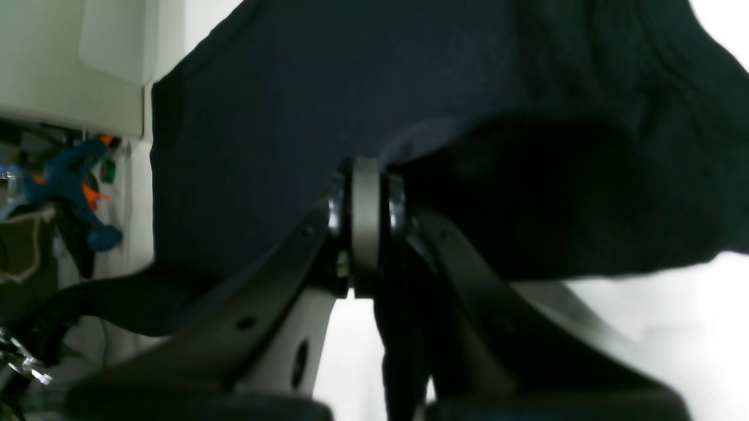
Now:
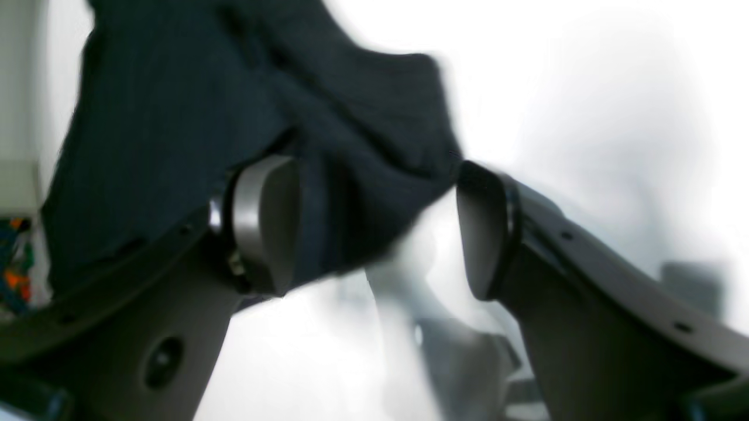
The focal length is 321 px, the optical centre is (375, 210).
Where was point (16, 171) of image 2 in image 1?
[146, 103]
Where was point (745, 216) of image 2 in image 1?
out of view
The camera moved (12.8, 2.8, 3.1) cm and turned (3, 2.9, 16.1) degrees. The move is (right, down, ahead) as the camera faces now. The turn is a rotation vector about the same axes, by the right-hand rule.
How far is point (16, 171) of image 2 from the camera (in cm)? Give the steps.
In image 1: (146, 103)
Lens distortion: too large to triangulate
Depth ≈ 52.5 cm
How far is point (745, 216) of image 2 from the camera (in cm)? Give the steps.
In image 1: out of view, so can't triangulate
Depth ≈ 6.7 cm
